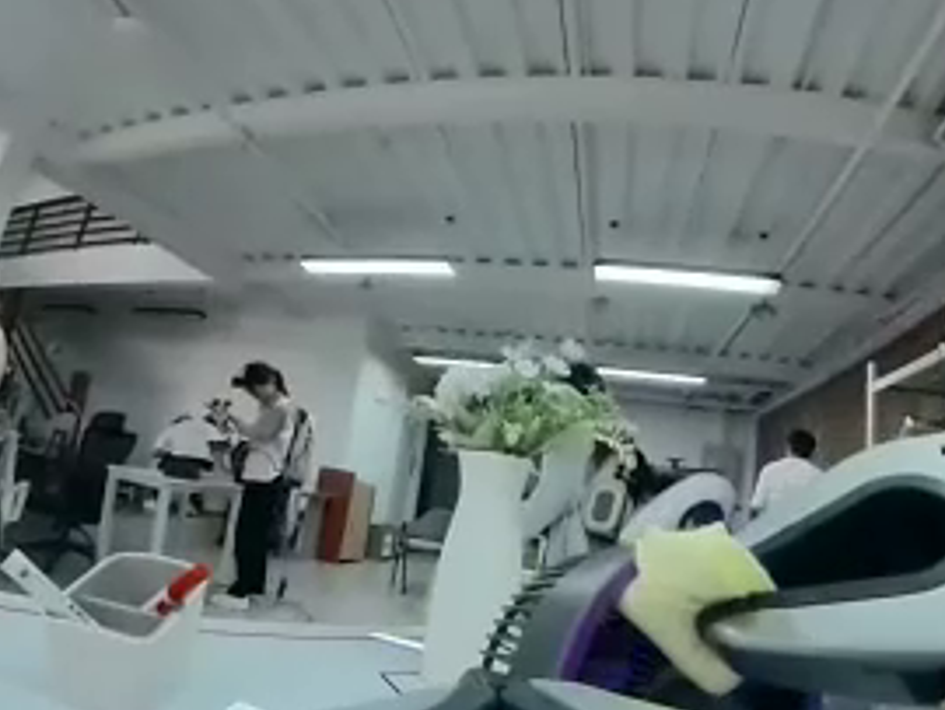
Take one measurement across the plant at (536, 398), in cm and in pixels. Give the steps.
Physical span ≈ 18.4 cm
Edge pixels: (428, 398), (607, 398)
Span in the image = 607 - 428 = 179 px
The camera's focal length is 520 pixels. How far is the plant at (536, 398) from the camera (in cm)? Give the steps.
Distance from the camera = focal length × physical span / span in the image = 520 × 18.4 / 179 = 53.5 cm
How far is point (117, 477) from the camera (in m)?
3.046
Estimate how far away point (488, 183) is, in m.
3.210
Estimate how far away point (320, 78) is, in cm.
238.7
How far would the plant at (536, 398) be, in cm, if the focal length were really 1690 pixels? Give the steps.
Distance from the camera = focal length × physical span / span in the image = 1690 × 18.4 / 179 = 173.7 cm
